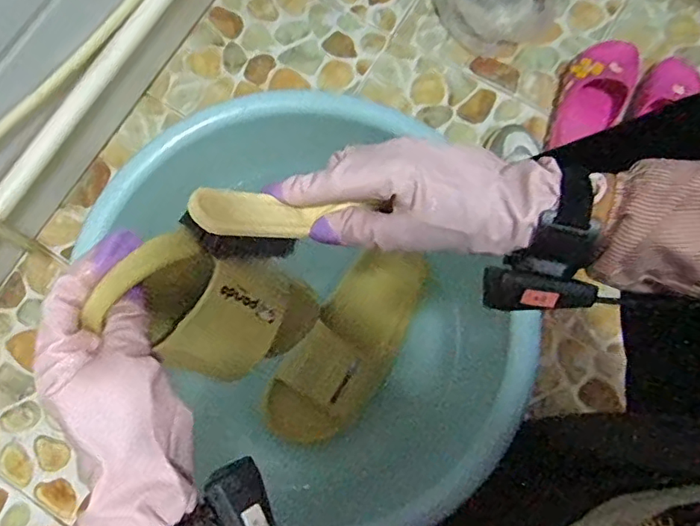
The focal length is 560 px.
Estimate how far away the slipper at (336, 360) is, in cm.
60.8
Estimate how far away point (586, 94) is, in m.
0.847
